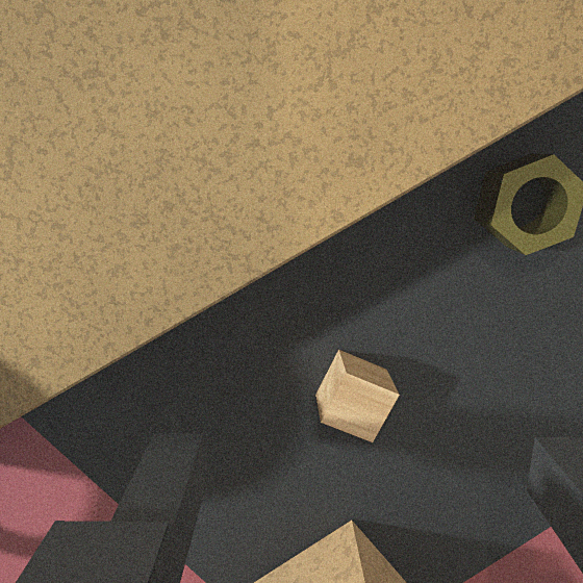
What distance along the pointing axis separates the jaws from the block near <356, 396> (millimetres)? 18 mm.
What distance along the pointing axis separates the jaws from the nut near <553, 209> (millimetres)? 32 mm.
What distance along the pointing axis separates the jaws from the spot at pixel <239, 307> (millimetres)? 35 mm.
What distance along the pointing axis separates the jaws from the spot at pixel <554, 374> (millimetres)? 40 mm.
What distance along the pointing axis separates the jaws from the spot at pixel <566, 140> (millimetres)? 39 mm.
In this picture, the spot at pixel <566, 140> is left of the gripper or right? Right.
